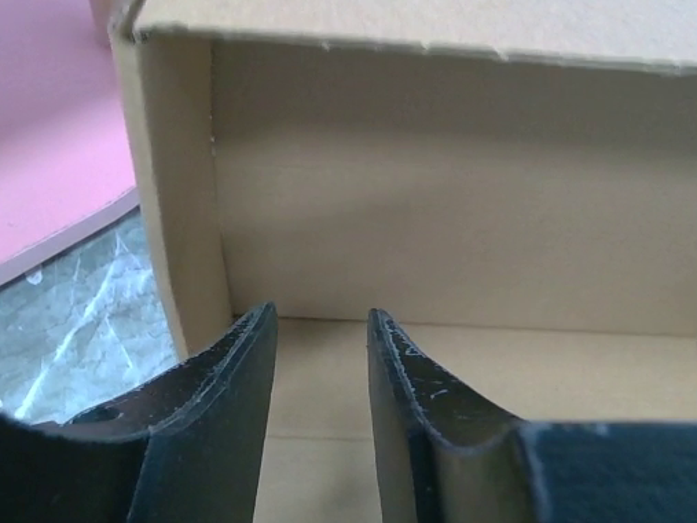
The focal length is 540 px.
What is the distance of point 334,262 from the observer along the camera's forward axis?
230 mm

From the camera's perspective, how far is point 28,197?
0.791ft

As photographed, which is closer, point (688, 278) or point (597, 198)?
point (597, 198)

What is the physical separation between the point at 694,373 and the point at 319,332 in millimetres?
208

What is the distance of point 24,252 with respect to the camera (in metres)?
0.232

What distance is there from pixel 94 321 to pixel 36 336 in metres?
0.025

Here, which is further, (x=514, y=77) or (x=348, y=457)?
(x=348, y=457)

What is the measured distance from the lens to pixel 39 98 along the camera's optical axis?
265mm

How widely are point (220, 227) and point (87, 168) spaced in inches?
3.75

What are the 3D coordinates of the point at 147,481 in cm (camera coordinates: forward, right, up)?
(5.8, -2.2, -2.4)

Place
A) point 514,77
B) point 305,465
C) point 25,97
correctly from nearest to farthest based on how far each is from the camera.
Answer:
point 514,77 < point 305,465 < point 25,97

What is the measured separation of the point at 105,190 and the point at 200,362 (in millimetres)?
181

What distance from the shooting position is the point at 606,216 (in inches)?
8.22

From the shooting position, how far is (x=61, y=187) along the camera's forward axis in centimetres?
24.7

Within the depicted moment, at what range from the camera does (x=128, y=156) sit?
0.262m

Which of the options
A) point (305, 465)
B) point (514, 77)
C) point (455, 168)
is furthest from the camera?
point (305, 465)

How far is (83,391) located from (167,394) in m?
0.179

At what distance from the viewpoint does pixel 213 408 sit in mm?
85

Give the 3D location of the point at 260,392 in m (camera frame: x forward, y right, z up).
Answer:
(0.132, -0.022, -0.032)

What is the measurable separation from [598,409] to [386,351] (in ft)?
0.701

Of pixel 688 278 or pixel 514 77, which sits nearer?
pixel 514 77

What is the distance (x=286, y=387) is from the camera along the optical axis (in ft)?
0.833

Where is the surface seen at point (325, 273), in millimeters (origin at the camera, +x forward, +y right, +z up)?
(237, -10, -5)
